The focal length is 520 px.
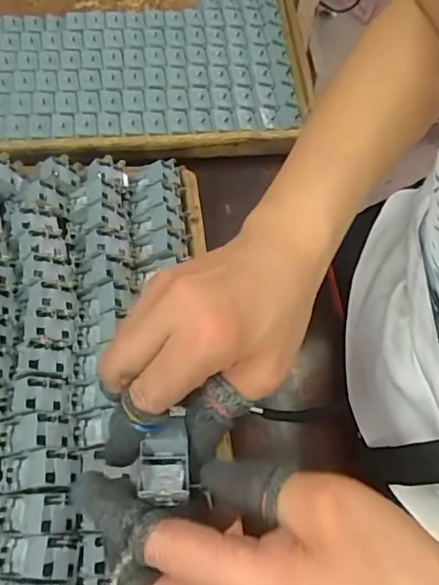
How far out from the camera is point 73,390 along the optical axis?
1.313 ft

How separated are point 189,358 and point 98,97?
0.39 metres

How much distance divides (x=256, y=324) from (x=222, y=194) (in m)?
0.29

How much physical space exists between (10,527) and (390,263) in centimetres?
32.4

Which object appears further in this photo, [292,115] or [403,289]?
[292,115]

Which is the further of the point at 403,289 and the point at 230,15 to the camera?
the point at 230,15

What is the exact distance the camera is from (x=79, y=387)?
1.316 ft

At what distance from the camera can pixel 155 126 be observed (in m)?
0.53

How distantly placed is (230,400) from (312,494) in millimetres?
60

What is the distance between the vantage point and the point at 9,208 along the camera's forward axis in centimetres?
45.2

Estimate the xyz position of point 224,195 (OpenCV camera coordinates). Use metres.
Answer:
(0.004, -0.099, 0.522)

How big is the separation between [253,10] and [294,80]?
121 mm

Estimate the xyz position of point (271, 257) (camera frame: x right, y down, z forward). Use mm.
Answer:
(27, -20, 276)

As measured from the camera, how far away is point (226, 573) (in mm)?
216

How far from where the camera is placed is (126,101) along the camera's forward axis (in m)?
0.54

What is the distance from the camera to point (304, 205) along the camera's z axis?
0.29 m

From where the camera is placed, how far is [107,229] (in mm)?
430

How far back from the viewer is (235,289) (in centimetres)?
26.0

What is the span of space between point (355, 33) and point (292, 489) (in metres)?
1.25

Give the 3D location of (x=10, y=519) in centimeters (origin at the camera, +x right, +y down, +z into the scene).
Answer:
(-13.9, 14.8, 36.1)
